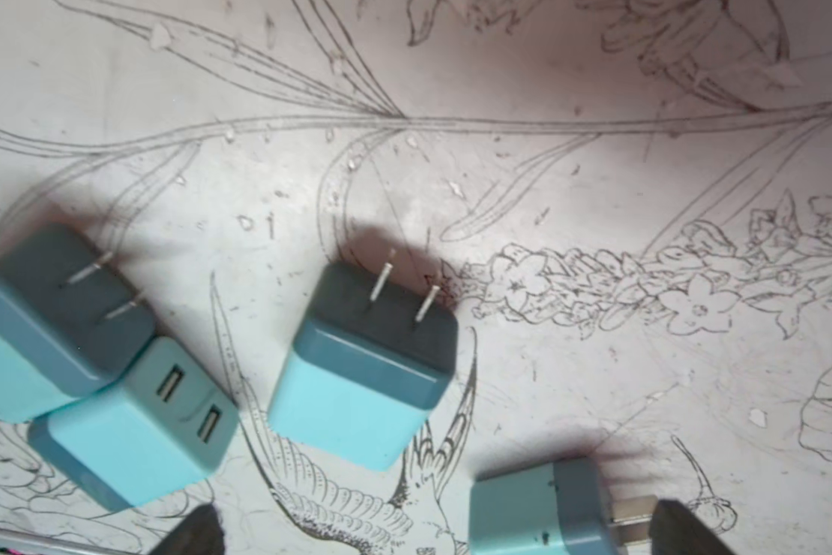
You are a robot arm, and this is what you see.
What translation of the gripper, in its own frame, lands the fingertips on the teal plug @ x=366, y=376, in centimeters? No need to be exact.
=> Left: 2 centimetres; up: 0 centimetres; forward: 4 centimetres.
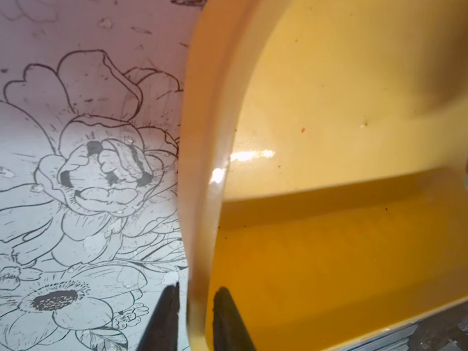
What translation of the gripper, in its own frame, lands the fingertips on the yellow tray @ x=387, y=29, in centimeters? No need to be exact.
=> Right: 9 centimetres; up: 8 centimetres; forward: 8 centimetres.
